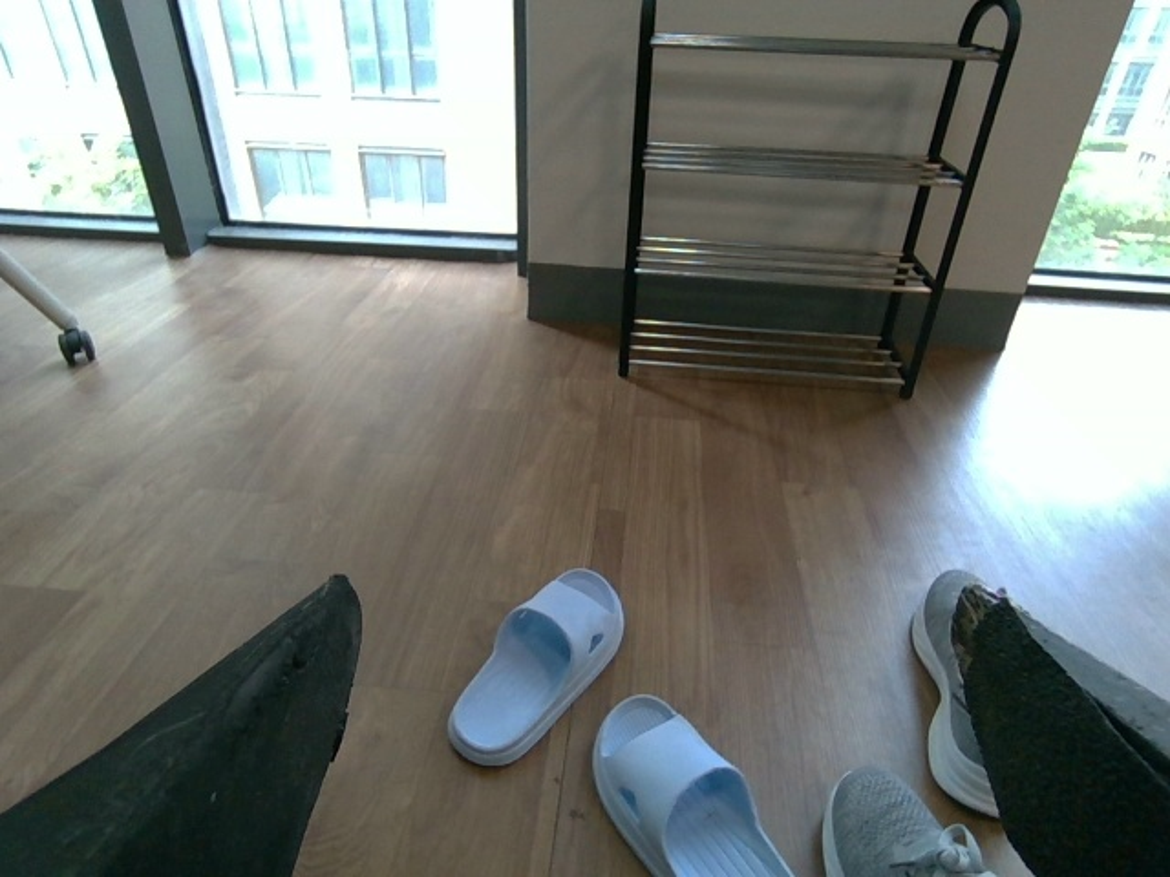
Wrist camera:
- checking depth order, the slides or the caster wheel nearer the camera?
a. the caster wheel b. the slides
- b
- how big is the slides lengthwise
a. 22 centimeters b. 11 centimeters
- a
